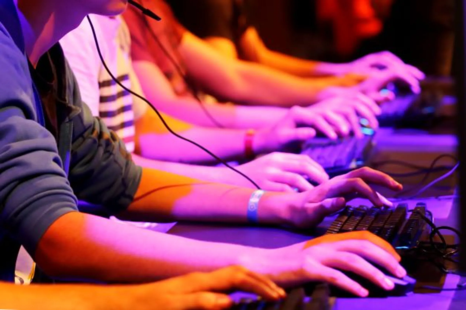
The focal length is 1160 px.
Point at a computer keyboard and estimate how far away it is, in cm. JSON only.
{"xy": [386, 223], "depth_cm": 172.7}
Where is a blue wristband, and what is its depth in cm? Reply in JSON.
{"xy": [254, 206], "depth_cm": 191.5}
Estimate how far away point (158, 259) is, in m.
1.561
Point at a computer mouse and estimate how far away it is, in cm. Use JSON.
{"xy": [379, 291], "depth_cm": 151.6}
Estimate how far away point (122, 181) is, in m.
1.985
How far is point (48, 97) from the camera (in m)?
1.783
